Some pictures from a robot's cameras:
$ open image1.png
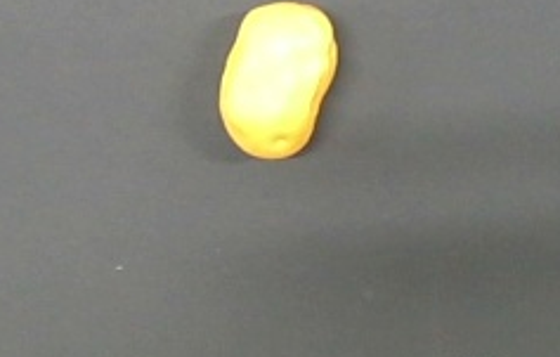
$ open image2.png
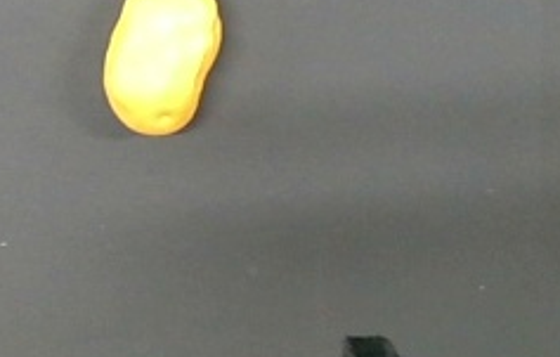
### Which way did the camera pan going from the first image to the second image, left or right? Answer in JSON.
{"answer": "right"}

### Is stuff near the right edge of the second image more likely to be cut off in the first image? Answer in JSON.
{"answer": "yes"}

